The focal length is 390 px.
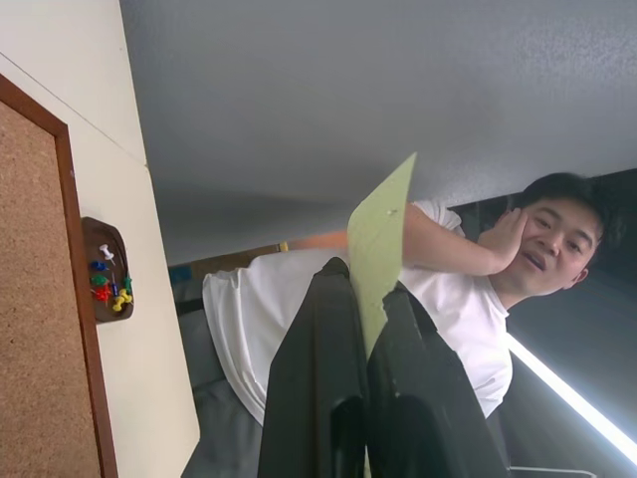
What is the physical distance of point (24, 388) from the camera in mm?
209

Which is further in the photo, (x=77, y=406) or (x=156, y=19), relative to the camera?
(x=156, y=19)

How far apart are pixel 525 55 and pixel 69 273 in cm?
91.3

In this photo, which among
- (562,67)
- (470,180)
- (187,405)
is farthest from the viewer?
(470,180)

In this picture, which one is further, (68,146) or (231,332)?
(231,332)

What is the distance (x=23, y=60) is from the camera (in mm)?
299

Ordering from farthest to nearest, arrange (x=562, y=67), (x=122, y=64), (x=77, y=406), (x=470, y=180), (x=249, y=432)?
1. (x=470, y=180)
2. (x=562, y=67)
3. (x=249, y=432)
4. (x=122, y=64)
5. (x=77, y=406)

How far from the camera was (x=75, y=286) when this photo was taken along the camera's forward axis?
0.914 feet

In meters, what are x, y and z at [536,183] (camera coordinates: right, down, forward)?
(0.454, -0.123, 0.813)

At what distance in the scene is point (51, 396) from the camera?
228 mm

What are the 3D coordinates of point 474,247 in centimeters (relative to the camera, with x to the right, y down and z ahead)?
(29.5, 0.9, 74.3)

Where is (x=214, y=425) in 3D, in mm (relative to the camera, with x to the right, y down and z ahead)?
(-182, 321, 686)

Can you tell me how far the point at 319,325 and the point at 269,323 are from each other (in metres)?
0.711

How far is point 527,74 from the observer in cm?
84.4

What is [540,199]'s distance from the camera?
783 millimetres

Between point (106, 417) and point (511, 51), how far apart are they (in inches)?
36.24

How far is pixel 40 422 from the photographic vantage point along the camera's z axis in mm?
215

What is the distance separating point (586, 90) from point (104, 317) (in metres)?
1.056

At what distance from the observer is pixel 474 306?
777mm

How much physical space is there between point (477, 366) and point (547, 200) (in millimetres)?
356

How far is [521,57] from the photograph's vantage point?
2.679ft

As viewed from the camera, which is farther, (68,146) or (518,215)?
(518,215)

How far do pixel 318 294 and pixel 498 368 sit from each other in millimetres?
807
